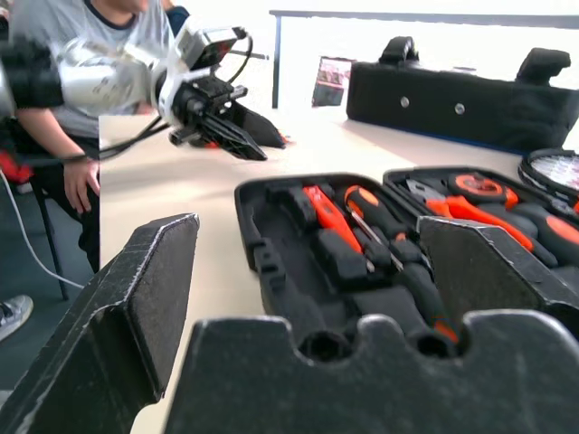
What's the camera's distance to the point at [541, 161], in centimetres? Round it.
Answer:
~47 centimetres
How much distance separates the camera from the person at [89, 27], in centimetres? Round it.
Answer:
~84 centimetres
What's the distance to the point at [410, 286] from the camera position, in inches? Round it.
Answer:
~8 inches
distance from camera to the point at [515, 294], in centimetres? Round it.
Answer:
~6 centimetres
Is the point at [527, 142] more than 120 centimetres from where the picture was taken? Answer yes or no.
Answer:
no
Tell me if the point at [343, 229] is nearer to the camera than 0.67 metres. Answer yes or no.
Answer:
yes
